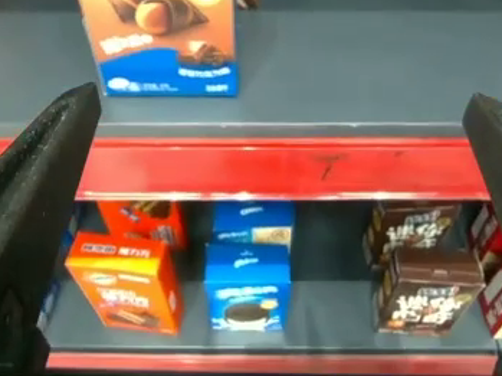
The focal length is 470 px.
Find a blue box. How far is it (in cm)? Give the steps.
Position in the image: (246, 283)
Edges: (206, 287), (289, 287)
Size in pixels = 289 - 206 = 83 px
Physical size ≈ 9.7 cm
Distance from the camera = focal length × physical size / size in pixels = 470 × 9.7 / 83 = 54.9 cm
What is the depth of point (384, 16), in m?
0.38
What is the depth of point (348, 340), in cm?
60.7
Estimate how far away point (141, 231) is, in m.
0.66
